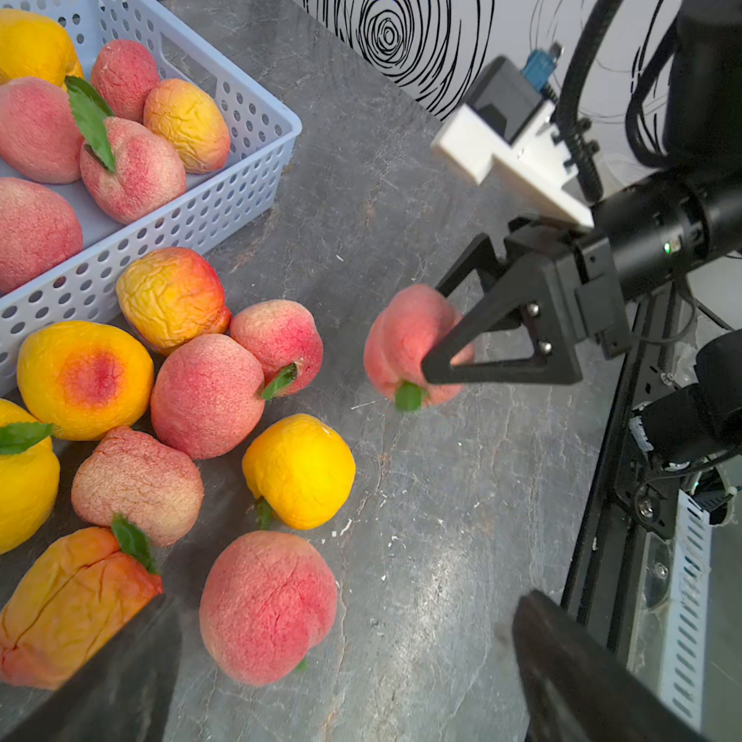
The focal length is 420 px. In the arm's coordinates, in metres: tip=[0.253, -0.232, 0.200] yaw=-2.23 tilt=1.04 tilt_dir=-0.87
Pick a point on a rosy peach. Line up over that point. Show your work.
Rosy peach: at (267, 607)
Spot straight below the gripper: (260, 626)
Offset right in the picture ≈ 0.002 m
Offset up in the picture ≈ 0.008 m
Picture right, in the arm's axes = (cos(yaw), sin(yaw)) = (cos(-2.23), sin(-2.23)) = (-0.612, -0.790)
Picture up, in the arm's axes = (-sin(yaw), cos(yaw)) = (0.790, -0.612)
Move = offset right × picture right + offset up × picture up = 0.002 × (-0.612, -0.790) + 0.008 × (0.790, -0.612) = (0.005, -0.006) m
Goal = tip + move = (0.253, -0.232) + (0.005, -0.006) = (0.258, -0.238) m
Length of the move = √(0.005² + (-0.006)²) = 0.008 m
Lined up before moving (within 0.02 m)? 0.008 < 0.02, so yes
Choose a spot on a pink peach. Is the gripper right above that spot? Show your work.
Pink peach: at (400, 333)
Spot straight below the gripper: (260, 626)
Offset right in the picture ≈ 0.057 m
Offset up in the picture ≈ 0.137 m
Picture right, in the arm's axes = (cos(yaw), sin(yaw)) = (cos(-2.23), sin(-2.23)) = (-0.612, -0.790)
Picture up, in the arm's axes = (-sin(yaw), cos(yaw)) = (0.790, -0.612)
Move = offset right × picture right + offset up × picture up = 0.057 × (-0.612, -0.790) + 0.137 × (0.790, -0.612) = (0.073, -0.129) m
Goal = tip + move = (0.253, -0.232) + (0.073, -0.129) = (0.326, -0.361) m
Length of the move = √(0.073² + (-0.129)²) = 0.148 m
Lined up (within 0.02 m)? 0.148 ≥ 0.02, so no
